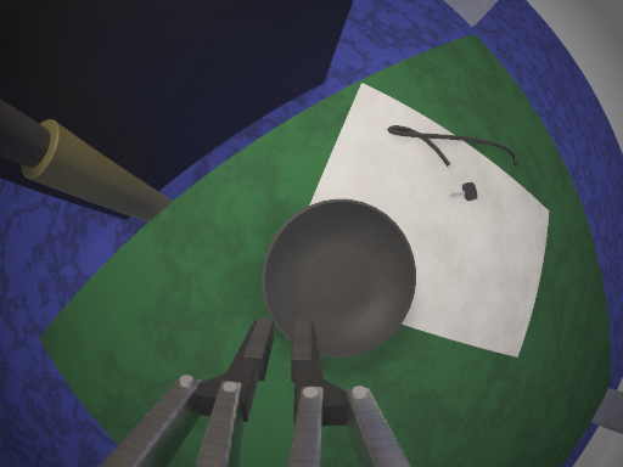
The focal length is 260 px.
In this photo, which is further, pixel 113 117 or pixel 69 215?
pixel 69 215

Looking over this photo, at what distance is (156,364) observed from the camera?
0.237 m

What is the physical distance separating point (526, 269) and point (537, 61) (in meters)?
2.583

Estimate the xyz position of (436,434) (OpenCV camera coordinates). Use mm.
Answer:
(183, 295, 278)

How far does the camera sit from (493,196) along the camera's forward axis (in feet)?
1.067

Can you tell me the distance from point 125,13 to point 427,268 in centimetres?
58.7

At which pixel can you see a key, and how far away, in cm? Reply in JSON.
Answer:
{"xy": [467, 191], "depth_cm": 31.3}

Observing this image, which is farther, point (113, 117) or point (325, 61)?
point (325, 61)

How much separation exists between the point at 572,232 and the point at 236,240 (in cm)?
63.6

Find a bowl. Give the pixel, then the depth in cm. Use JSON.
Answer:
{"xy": [340, 276], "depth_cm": 27.4}

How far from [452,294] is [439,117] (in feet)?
0.807

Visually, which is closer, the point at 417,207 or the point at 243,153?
the point at 243,153

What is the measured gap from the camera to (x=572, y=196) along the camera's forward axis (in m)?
0.376

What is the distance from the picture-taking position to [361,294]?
0.904 feet

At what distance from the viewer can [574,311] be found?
35.1 centimetres

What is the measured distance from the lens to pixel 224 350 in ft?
0.826

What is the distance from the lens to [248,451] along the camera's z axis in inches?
9.45

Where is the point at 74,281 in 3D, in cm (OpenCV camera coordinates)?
(-96.1, 19.5, 75.7)

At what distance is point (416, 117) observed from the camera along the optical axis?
315 millimetres
